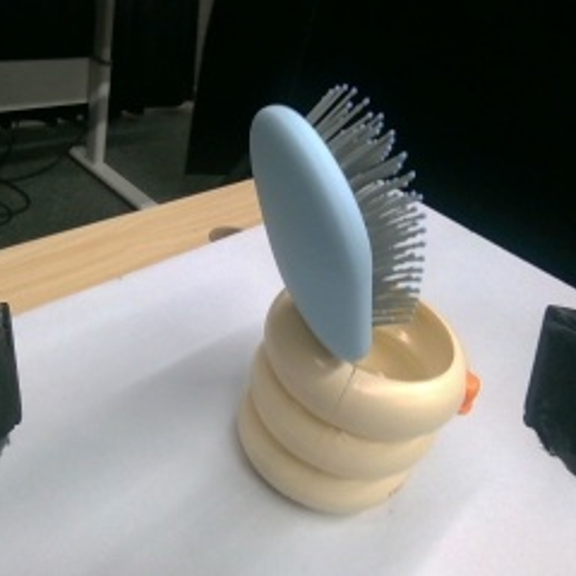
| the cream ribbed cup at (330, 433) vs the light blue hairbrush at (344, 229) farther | The cream ribbed cup. |
